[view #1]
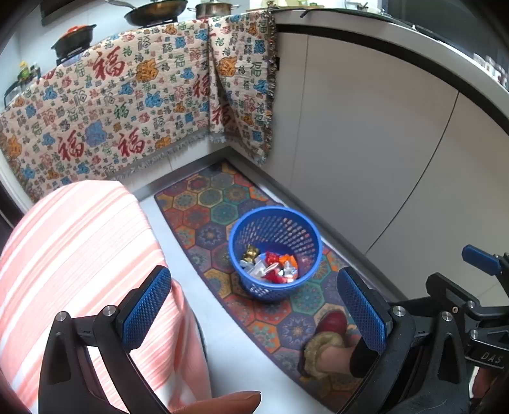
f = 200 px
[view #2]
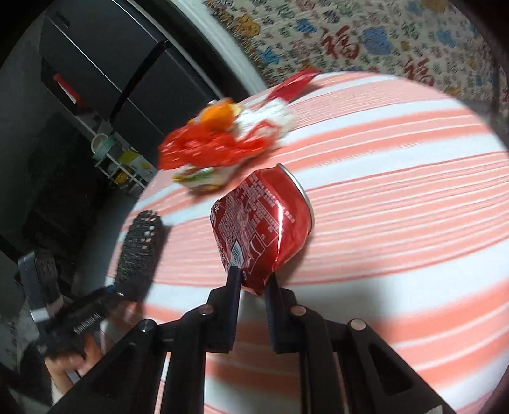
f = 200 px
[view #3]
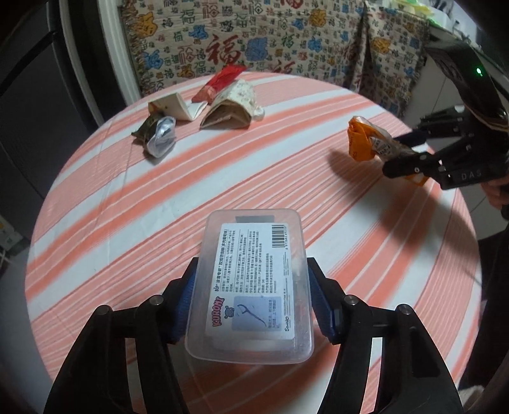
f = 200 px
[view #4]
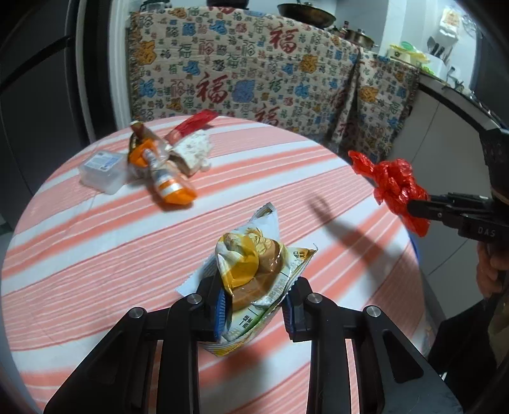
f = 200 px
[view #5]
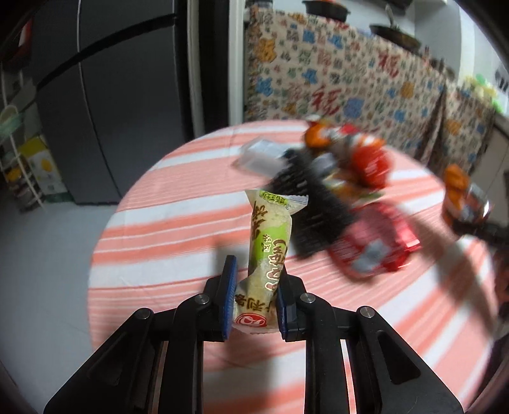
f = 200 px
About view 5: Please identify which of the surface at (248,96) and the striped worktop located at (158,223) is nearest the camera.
The striped worktop located at (158,223)
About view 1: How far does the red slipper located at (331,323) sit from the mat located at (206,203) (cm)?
73.2 centimetres
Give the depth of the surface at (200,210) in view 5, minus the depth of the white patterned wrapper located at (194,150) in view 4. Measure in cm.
-4.2 centimetres
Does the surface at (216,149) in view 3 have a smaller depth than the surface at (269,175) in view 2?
No
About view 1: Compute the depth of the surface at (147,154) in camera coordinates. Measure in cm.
73.5 centimetres
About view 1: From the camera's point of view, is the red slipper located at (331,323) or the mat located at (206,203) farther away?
The mat
